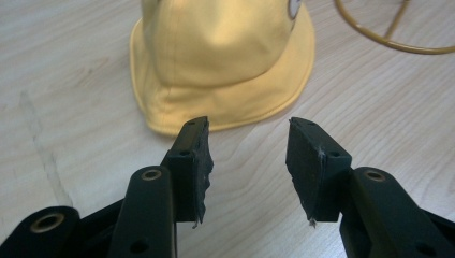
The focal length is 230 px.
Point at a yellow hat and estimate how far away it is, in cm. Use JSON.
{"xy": [223, 52], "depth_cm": 15.3}
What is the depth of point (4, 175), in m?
0.185
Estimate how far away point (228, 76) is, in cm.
17.0
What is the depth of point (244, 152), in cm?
19.2
